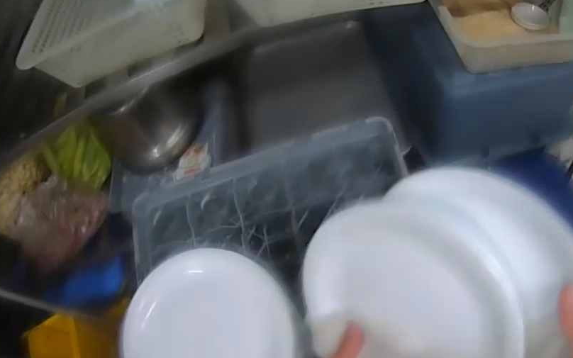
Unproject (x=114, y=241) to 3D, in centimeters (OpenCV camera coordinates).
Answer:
(-45.4, 14.2, 108.0)

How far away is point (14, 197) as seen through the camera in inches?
40.04

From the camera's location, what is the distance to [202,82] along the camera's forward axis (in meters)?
1.071

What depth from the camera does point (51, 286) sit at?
106.8cm

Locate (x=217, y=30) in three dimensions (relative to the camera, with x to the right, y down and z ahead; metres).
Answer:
(-0.106, -0.215, 0.606)

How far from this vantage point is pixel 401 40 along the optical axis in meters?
0.862

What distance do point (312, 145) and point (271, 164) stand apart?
0.260ft

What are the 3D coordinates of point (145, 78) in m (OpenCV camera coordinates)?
(-0.210, -0.151, 0.615)

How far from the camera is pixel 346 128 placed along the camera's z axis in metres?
0.765

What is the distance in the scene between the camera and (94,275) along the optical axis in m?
1.118

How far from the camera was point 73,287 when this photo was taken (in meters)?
1.106

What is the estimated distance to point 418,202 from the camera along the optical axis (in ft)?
1.136

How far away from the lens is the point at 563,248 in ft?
0.872
